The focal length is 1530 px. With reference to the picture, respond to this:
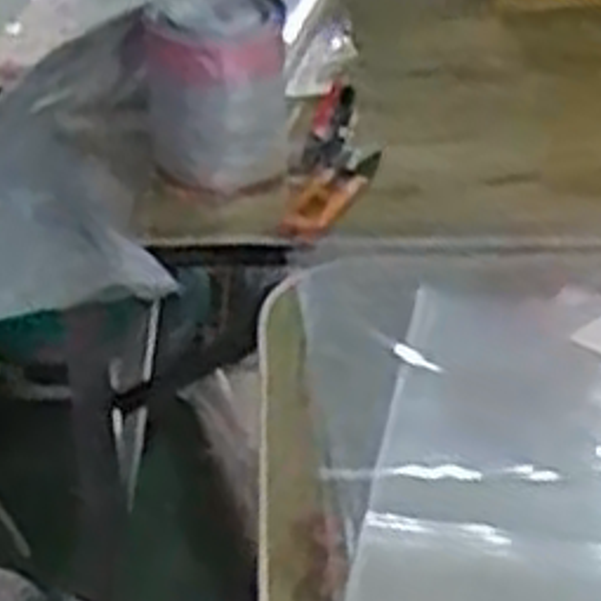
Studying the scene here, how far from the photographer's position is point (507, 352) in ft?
2.54

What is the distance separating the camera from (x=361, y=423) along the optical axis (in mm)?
735

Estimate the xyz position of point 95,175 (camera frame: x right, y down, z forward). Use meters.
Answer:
(-0.117, -0.071, 0.900)

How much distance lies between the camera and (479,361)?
2.524 feet

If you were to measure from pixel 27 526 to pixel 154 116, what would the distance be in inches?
20.53

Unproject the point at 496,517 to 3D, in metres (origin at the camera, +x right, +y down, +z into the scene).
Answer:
(0.086, 0.096, 0.671)

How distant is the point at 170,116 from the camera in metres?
0.90

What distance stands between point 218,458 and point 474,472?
0.76 metres

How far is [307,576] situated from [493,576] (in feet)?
0.26

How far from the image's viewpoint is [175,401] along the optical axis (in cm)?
147.6

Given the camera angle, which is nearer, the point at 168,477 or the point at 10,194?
the point at 10,194

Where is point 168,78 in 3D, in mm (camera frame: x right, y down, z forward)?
(-73, -123, 881)

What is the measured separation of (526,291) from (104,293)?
225mm

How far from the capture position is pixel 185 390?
57.45 inches

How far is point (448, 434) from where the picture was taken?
0.72m

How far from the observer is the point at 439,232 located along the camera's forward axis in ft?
2.92

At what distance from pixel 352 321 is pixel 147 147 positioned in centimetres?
20.7

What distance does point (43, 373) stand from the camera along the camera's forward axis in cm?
146.1

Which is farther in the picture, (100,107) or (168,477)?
(168,477)

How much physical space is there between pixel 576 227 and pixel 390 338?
159 mm
